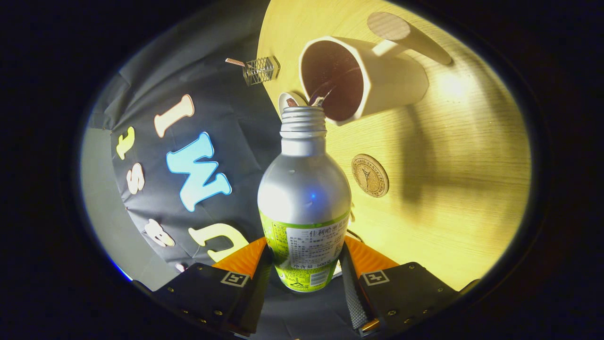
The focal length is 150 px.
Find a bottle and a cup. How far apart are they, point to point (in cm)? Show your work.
Bottle: at (304, 198), depth ≈ 7.9 cm
Cup: at (364, 78), depth ≈ 7.0 cm
Offset in the image plane ≈ 8.8 cm
Depth offset = 7.9 - 7.0 = 0.9 cm
Straight-line distance = √(offset in the image plane² + depth offset²) = √(8.8² + 0.9²) = 8.8 cm
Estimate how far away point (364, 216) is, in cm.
37.8
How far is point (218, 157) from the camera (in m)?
0.631
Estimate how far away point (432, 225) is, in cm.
18.6
